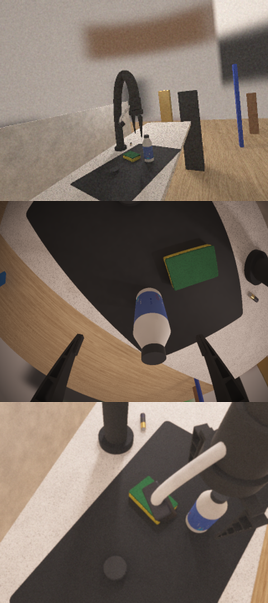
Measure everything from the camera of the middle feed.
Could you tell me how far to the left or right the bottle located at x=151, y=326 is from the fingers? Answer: Right 15 mm.
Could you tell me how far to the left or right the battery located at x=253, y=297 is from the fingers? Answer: Right 305 mm.
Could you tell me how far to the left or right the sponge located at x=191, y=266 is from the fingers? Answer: Right 90 mm.
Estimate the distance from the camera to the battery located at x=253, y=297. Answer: 232 mm.
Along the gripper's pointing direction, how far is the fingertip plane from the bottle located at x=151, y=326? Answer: 47 mm.
